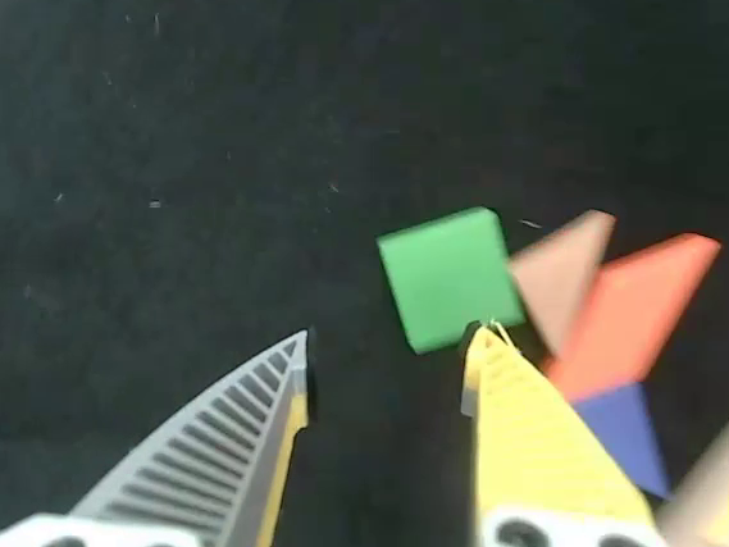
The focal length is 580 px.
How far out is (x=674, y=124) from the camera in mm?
171

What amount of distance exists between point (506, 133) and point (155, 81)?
98mm

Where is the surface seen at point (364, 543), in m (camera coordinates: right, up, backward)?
(0.000, -0.093, -0.204)

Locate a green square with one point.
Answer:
[447, 276]

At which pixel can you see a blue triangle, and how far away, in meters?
(622, 429), 0.191 meters

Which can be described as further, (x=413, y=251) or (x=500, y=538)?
(x=413, y=251)

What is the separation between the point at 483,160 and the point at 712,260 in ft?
0.26

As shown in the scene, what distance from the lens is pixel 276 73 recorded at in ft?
0.52

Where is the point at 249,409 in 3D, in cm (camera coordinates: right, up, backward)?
(-2.0, -2.4, -10.2)

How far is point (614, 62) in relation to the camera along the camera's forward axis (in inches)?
6.47

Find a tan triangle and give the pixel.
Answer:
[564,268]

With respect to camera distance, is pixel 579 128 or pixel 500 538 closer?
pixel 500 538

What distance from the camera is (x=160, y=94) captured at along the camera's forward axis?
0.16m

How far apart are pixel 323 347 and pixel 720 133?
13.3 centimetres

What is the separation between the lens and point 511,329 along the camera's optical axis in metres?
0.18

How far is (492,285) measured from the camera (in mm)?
170

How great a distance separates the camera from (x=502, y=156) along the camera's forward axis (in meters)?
0.17

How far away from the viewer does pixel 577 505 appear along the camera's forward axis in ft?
0.26

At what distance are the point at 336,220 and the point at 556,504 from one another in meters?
0.11
